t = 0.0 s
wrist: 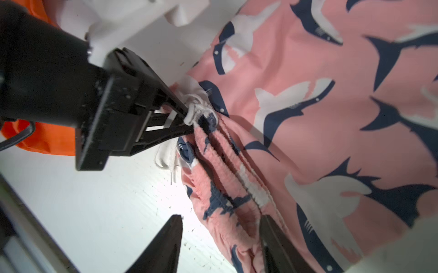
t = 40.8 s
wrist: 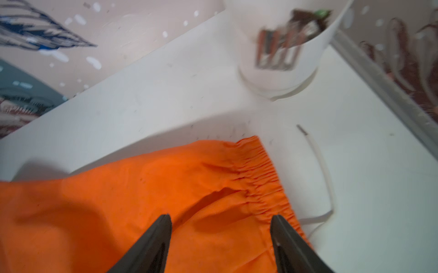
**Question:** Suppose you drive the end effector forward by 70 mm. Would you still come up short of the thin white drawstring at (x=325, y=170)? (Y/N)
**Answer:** Y

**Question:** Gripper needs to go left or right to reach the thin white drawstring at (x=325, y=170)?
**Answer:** right

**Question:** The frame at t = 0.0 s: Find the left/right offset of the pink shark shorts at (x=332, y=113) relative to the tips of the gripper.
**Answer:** right by 115 mm

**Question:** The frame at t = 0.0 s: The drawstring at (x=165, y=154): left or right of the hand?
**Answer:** left

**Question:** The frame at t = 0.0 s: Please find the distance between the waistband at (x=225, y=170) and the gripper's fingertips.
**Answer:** 60 mm

